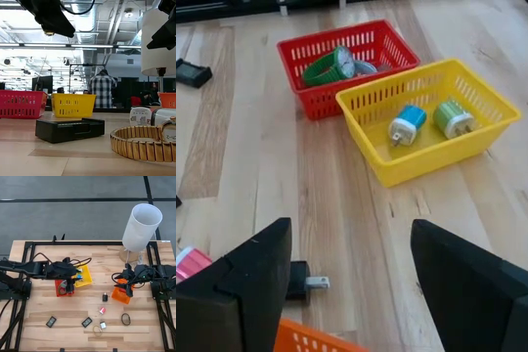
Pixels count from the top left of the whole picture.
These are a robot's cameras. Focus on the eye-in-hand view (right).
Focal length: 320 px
The off-center distance of the blue-and-white plug at [406, 126] from the gripper centerline is 80 mm to the right.
The off-center distance of the green-and-white plug at [454, 118] from the gripper centerline is 132 mm to the right.
The remaining forward travel before the fingers are even with the blue-and-white plug at [406, 126] is 243 mm.
